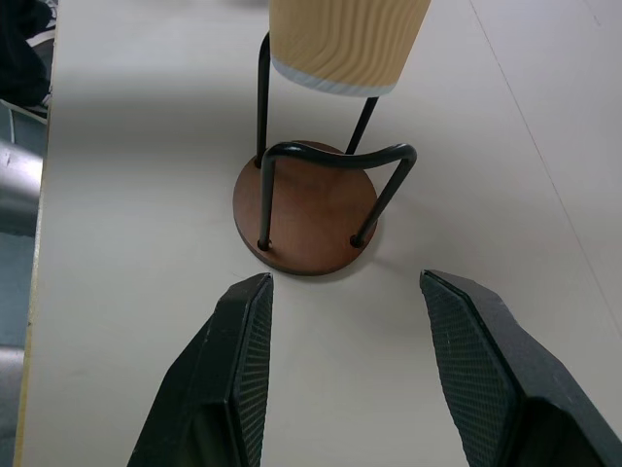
[request] How far from point (589, 230) is point (252, 266) in millimeters?
[reply] It comes to 283 millimeters.
[request] How far from point (527, 133) is point (254, 340) in millimeters?
[reply] It comes to 361 millimeters.
[request] How far from point (336, 283) is point (561, 161) in millimeters?
[reply] It comes to 243 millimeters.
[request] Tell me if point (527, 133) is beyond 200 millimeters from the camera. Yes or no?
[reply] Yes
[request] At what distance from the camera does point (252, 266) appear in millimeters?
[reply] Maybe 254 millimeters.
[request] Range to point (561, 161) in millimeters?
[reply] 339 millimeters, roughly.
[request] From the camera, how far is point (254, 340) in millimeters?
[reply] Maybe 72 millimeters.
